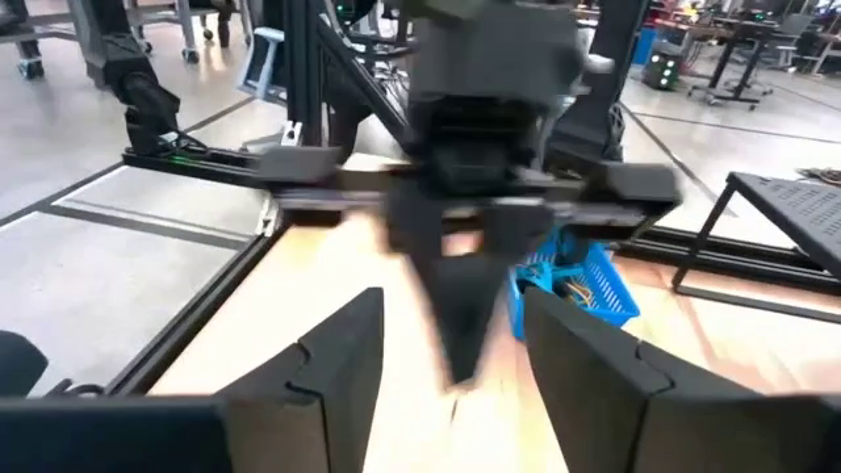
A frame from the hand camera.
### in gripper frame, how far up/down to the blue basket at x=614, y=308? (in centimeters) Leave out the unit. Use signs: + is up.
-15.5

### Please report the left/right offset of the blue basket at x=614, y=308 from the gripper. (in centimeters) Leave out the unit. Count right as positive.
17.7

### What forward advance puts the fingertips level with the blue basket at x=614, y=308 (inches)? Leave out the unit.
10.4

